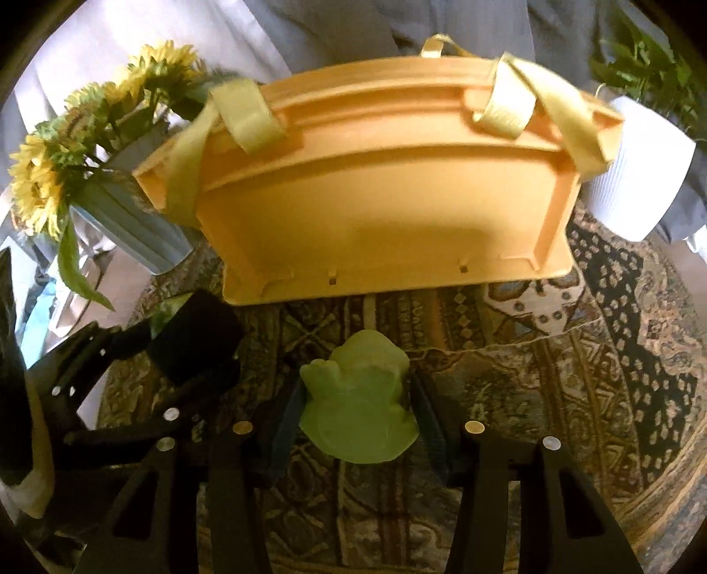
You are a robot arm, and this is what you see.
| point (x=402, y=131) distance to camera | 103 millimeters |
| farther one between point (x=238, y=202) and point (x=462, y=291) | Point (x=462, y=291) |
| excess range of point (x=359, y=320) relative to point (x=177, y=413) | 98 millimeters |
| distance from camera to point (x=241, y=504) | 47 millimeters |
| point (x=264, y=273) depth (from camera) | 203 millimeters |
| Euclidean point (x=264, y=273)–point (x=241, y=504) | 178 millimeters |
